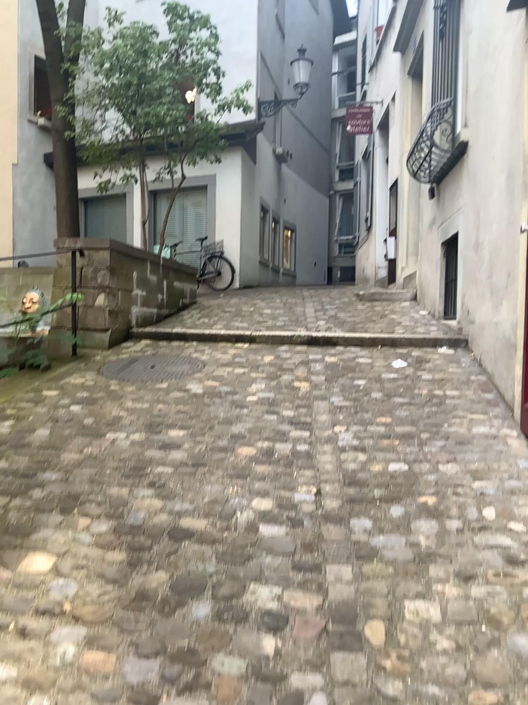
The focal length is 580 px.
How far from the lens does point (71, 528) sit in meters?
2.02

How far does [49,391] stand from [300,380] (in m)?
1.50

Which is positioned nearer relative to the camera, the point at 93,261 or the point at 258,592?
the point at 258,592

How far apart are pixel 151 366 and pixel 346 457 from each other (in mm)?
1764

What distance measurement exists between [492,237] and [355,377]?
139 centimetres

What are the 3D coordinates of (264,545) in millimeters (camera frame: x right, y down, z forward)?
(4, 669, 1955)

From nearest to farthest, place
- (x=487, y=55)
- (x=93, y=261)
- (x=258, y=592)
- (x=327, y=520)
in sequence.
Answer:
(x=258, y=592), (x=327, y=520), (x=487, y=55), (x=93, y=261)

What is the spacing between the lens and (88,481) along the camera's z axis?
2334mm

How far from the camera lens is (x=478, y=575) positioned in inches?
68.8

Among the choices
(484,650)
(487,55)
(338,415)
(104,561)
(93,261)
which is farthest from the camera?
(93,261)

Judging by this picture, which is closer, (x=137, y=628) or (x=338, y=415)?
(x=137, y=628)

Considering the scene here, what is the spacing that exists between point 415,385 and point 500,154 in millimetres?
1611

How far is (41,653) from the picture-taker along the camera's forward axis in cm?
150

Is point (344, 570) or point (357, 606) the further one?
point (344, 570)

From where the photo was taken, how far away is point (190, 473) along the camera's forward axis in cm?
242

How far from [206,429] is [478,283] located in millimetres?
2393

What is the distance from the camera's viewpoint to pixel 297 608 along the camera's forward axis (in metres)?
1.66

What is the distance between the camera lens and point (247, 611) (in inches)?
64.8

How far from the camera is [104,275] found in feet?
15.2

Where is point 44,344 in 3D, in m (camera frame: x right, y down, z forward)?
(-1.62, 0.00, 4.32)

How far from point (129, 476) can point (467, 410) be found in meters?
1.79

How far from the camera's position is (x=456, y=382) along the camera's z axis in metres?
3.55

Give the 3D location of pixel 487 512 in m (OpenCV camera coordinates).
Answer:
(0.80, 0.60, 2.08)
